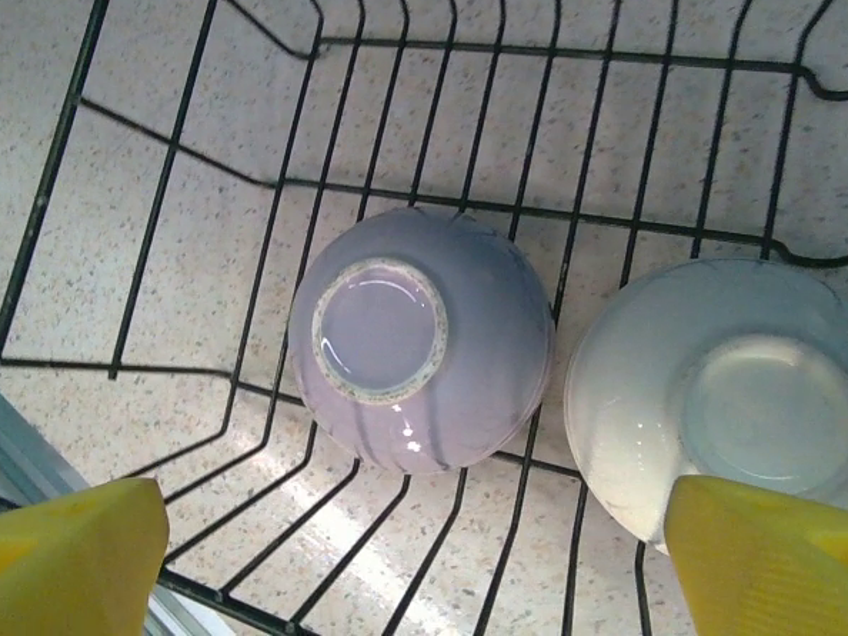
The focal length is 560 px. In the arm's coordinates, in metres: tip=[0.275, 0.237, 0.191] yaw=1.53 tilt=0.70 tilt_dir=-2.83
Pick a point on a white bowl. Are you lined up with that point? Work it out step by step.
White bowl: pixel (705, 393)
Going straight down, the gripper lands at: (519, 443)
Error right in the picture ≈ 0.062 m
Error up in the picture ≈ 0.020 m
Picture right, in the arm's axes = (cos(yaw), sin(yaw)) = (cos(1.53), sin(1.53)) = (0.041, 0.999)
Picture up, in the arm's axes = (-sin(yaw), cos(yaw)) = (-0.999, 0.041)
Move = error right × picture right + error up × picture up = 0.062 × (0.041, 0.999) + 0.020 × (-0.999, 0.041) = (-0.017, 0.063) m
Target = tip + move = (0.275, 0.237) + (-0.017, 0.063) = (0.258, 0.300) m
Length of the move = √((-0.017)² + 0.063²) = 0.065 m
Lined up (within 0.02 m)? 0.065 ≥ 0.02, so no
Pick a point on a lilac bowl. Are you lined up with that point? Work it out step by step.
Lilac bowl: pixel (420, 335)
Going straight down, the gripper lands at: (519, 443)
Error right in the picture ≈ -0.024 m
Error up in the picture ≈ 0.041 m
Picture right, in the arm's axes = (cos(yaw), sin(yaw)) = (cos(1.53), sin(1.53)) = (0.041, 0.999)
Picture up, in the arm's axes = (-sin(yaw), cos(yaw)) = (-0.999, 0.041)
Move = error right × picture right + error up × picture up = -0.024 × (0.041, 0.999) + 0.041 × (-0.999, 0.041) = (-0.042, -0.022) m
Target = tip + move = (0.275, 0.237) + (-0.042, -0.022) = (0.233, 0.215) m
Length of the move = √((-0.042)² + (-0.022)²) = 0.047 m
Lined up (within 0.02 m)? 0.047 ≥ 0.02, so no
